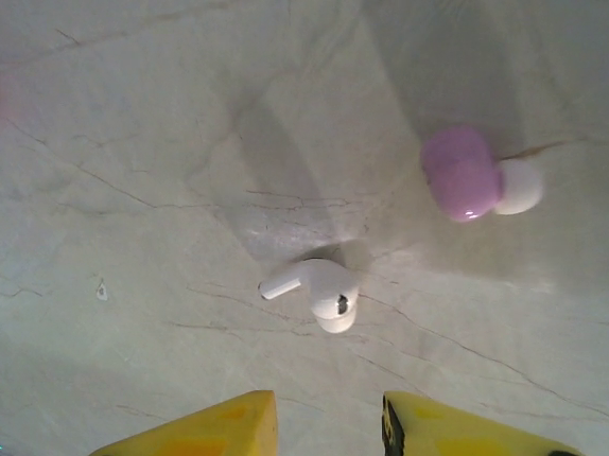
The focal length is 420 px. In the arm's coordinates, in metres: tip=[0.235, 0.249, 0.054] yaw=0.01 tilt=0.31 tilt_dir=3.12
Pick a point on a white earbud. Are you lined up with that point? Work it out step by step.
White earbud: pixel (330, 283)
Spot straight below the gripper: (370, 311)
Gap right in the image ≈ -0.010 m
Gap up in the image ≈ 0.013 m
Image right, in the arm's axes = (cos(yaw), sin(yaw)) = (cos(0.01), sin(0.01)) = (1.000, 0.010)
Image up, in the arm's axes = (-sin(yaw), cos(yaw)) = (-0.010, 1.000)
Move = gap right × image right + gap up × image up = -0.010 × (1.000, 0.010) + 0.013 × (-0.010, 1.000) = (-0.010, 0.013) m
Target = tip + move = (0.235, 0.249) + (-0.010, 0.013) = (0.225, 0.262) m
Length of the move = √((-0.010)² + 0.013²) = 0.016 m
Lined up (within 0.02 m)? 0.016 < 0.02, so yes
